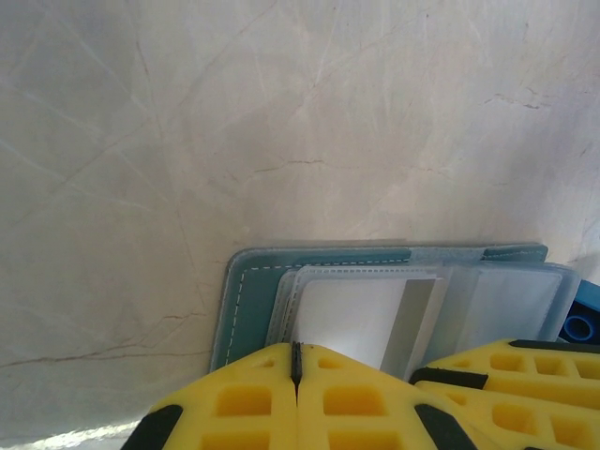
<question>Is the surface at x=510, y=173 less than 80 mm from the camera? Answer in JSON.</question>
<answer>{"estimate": false}</answer>
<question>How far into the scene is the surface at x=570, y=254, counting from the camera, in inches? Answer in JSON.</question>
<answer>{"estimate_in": 7.7}</answer>
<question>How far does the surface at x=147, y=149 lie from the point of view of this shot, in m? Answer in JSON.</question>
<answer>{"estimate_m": 0.064}</answer>
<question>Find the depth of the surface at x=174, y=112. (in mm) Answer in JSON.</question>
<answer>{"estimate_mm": 64}</answer>
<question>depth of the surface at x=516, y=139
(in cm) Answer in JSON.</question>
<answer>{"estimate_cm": 12.5}</answer>
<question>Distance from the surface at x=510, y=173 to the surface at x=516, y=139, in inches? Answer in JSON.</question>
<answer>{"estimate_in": 0.5}</answer>
